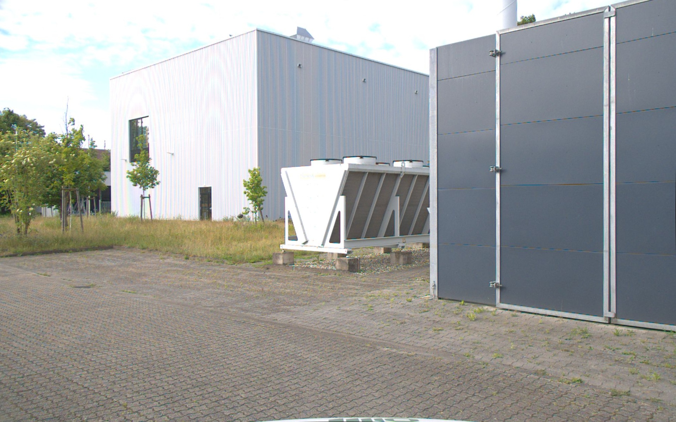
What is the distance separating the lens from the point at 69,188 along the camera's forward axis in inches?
885

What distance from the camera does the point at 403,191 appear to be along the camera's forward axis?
15094mm

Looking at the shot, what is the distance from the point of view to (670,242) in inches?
255

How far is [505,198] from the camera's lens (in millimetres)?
7900

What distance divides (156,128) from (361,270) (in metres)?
45.8

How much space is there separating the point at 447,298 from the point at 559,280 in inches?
74.1

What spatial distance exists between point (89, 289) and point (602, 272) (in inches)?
410

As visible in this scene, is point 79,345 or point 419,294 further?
point 419,294

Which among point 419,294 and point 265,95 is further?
point 265,95

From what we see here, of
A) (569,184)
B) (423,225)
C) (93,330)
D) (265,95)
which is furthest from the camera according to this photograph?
(265,95)

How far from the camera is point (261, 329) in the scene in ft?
25.0

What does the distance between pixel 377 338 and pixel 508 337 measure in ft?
5.02

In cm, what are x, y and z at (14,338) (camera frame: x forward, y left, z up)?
(724, 419, -159)

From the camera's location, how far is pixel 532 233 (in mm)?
7636

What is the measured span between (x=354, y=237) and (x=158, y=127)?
4414 cm

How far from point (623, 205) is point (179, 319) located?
246 inches

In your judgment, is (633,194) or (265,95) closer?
(633,194)

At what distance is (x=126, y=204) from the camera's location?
58.9 metres

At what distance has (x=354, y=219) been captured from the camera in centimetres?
1417

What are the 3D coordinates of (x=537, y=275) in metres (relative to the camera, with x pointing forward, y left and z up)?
(7.56, -2.57, -0.87)

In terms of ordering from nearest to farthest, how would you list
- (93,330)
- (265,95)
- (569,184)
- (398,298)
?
(569,184) < (93,330) < (398,298) < (265,95)

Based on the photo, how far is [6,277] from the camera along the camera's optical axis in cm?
1439

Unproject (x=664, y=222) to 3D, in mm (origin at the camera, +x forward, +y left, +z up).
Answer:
(6541, -3692, -158)
